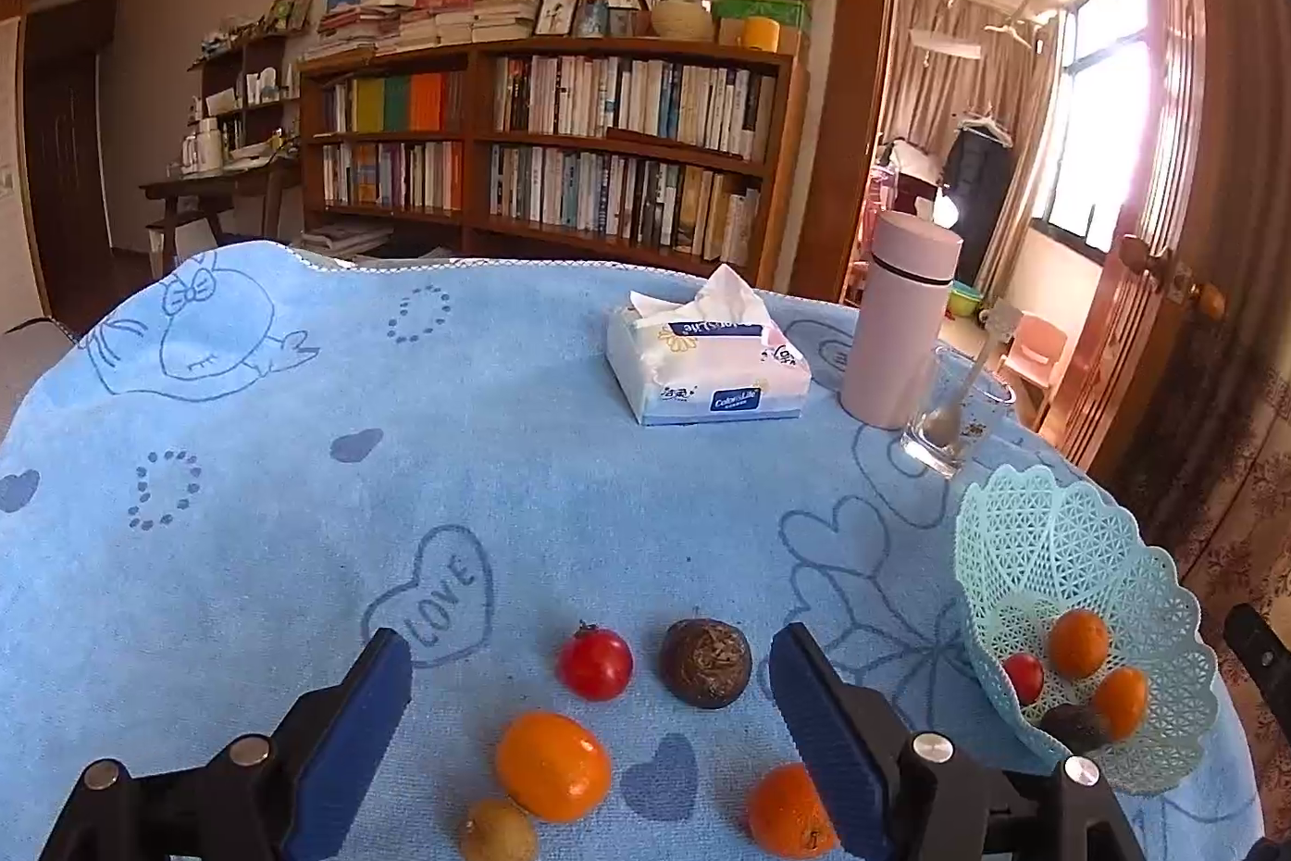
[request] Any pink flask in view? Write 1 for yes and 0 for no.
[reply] 1
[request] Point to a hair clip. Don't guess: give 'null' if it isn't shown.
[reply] null
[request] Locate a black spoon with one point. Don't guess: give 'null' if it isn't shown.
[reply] null
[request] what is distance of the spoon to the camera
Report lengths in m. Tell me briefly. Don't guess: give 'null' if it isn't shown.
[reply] 0.352 m.
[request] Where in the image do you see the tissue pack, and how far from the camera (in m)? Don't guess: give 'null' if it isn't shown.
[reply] x=707, y=375, 0.353 m
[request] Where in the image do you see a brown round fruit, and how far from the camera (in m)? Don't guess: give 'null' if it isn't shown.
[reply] x=704, y=663, 0.216 m
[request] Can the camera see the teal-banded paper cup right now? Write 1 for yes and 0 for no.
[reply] 0
